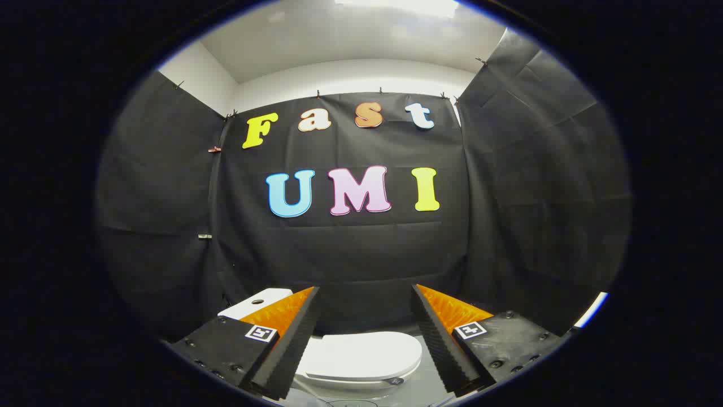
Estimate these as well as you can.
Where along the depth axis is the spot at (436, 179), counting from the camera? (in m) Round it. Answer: about 1.15m
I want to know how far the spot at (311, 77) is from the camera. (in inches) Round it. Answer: about 59in
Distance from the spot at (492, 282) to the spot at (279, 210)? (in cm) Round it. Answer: about 137cm
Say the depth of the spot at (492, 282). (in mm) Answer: about 837mm
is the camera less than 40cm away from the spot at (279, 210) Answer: no
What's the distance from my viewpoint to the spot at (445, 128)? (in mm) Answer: about 1281mm
